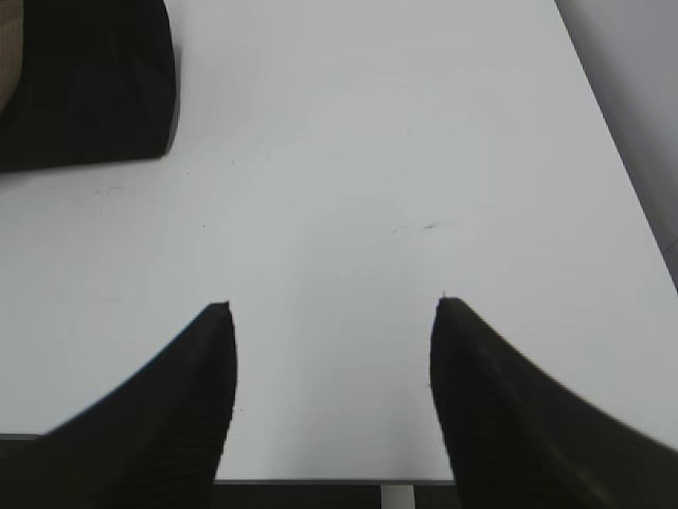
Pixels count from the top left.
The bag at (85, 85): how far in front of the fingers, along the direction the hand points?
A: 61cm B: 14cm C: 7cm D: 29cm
D
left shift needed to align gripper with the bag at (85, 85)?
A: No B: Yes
B
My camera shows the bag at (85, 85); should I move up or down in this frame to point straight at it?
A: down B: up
B
